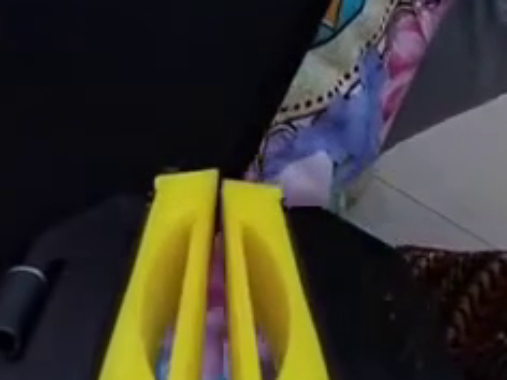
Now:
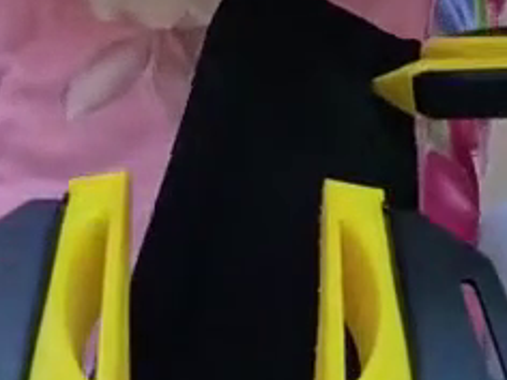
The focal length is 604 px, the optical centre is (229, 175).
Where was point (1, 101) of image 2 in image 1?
out of view
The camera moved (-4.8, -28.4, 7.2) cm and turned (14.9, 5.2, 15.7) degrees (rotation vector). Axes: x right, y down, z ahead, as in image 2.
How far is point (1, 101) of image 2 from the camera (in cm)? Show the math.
Same point in image 1: out of view, so can't triangulate
Depth ≈ 30.9 cm
